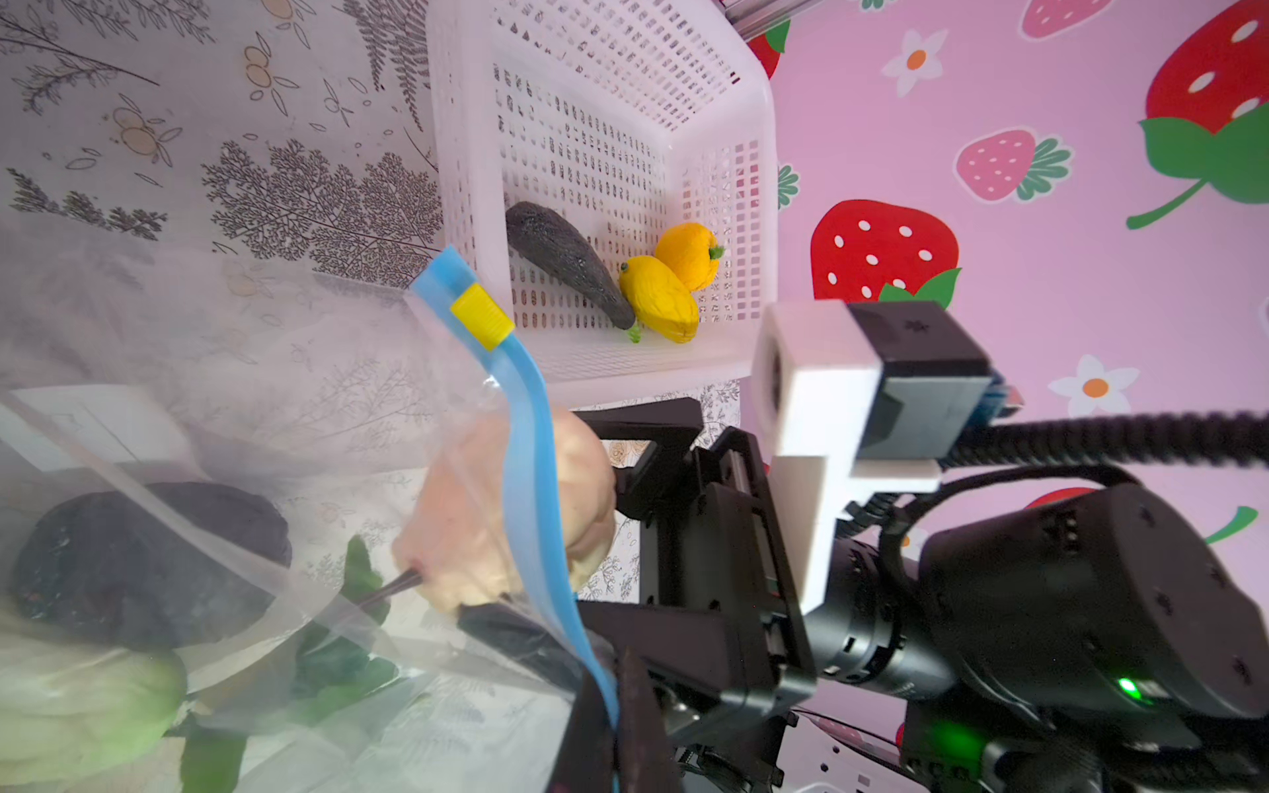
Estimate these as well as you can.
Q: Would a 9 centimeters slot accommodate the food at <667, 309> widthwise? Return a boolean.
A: true
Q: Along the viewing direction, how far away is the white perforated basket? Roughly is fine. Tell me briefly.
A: 40 centimeters from the camera.
